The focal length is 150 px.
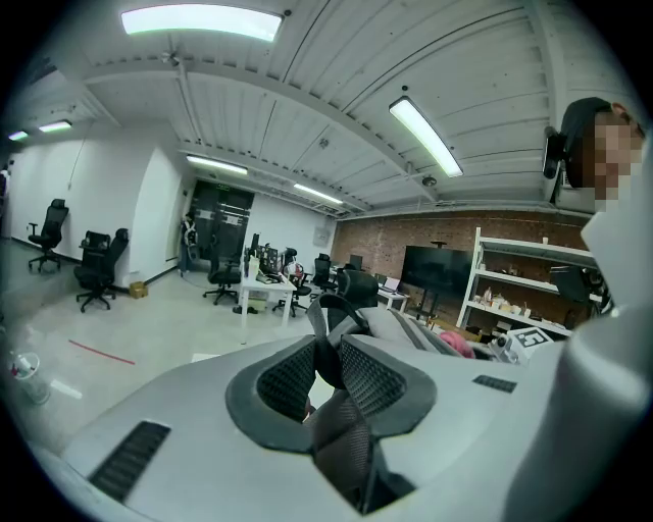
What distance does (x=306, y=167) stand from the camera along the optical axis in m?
3.02

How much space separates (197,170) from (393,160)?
189.54 inches

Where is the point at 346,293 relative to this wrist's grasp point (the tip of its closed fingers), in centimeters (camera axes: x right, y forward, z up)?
(9.4, 70.2, -11.7)

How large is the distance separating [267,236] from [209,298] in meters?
2.76

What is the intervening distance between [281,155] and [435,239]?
3516 mm

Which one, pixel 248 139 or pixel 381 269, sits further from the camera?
pixel 381 269

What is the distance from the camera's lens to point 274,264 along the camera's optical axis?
166.3cm

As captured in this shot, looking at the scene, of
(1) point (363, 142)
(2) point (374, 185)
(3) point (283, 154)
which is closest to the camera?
(1) point (363, 142)

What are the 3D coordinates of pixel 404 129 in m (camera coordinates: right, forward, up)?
(0.960, 1.460, 1.639)

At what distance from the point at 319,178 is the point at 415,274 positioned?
9.884 ft

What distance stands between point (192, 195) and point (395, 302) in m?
6.27

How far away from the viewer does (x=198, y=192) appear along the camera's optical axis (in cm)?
362.1

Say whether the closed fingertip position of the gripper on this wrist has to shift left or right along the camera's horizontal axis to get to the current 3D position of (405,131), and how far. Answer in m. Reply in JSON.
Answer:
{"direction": "right", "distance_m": 0.969}

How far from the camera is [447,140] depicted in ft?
4.38

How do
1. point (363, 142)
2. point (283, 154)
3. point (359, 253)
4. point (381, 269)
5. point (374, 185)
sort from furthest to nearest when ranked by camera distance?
point (359, 253), point (381, 269), point (374, 185), point (283, 154), point (363, 142)

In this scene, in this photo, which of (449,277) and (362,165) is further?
(362,165)

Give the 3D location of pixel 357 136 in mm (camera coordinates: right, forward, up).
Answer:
(373, 1579, 1544)

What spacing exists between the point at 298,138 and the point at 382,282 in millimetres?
3313

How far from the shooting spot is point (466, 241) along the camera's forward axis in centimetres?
222.0

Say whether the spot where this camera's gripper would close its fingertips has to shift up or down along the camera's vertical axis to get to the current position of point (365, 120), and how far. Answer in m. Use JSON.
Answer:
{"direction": "up", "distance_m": 1.794}

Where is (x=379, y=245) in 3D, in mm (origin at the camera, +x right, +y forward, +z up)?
(1377, 3988, 429)

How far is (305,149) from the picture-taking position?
7.778ft

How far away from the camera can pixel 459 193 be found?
7.664 ft

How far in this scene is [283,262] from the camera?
9.236 ft

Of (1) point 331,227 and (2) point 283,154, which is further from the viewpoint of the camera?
(1) point 331,227

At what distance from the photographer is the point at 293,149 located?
7.891 feet

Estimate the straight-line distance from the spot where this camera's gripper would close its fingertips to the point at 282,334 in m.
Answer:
2.10
